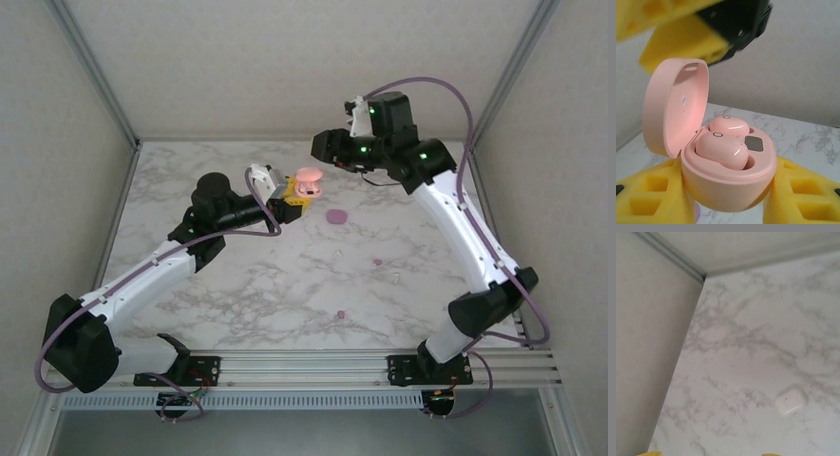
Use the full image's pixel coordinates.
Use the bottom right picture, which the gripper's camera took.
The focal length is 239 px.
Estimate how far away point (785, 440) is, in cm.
45.3
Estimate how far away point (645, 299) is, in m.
0.74
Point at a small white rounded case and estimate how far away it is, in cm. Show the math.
Position in the image: (789, 401)
Opposite edges: (777, 408), (804, 395)
Size in pixels = √((804 - 777)² + (408 - 395)²) = 30 px
Physical size ≈ 5.7 cm
Distance from the camera = focal length · physical size / size in pixels = 239 · 5.7 / 30 = 45.4 cm
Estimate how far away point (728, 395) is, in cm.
58.4
